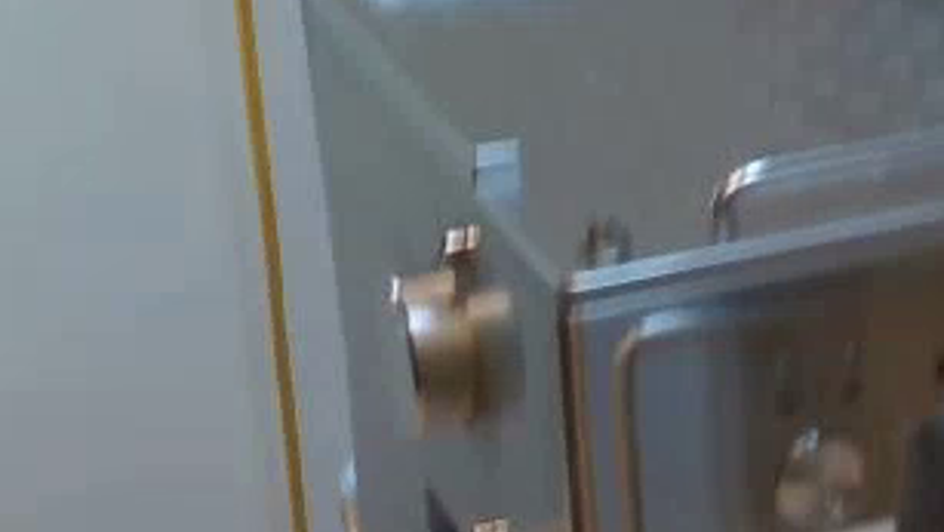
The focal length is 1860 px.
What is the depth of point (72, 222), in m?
1.236
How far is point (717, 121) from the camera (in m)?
0.400
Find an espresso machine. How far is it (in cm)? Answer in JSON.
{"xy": [724, 179], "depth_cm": 36.8}
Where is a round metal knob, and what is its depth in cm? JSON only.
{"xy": [819, 493], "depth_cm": 35.9}
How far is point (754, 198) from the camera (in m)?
0.347
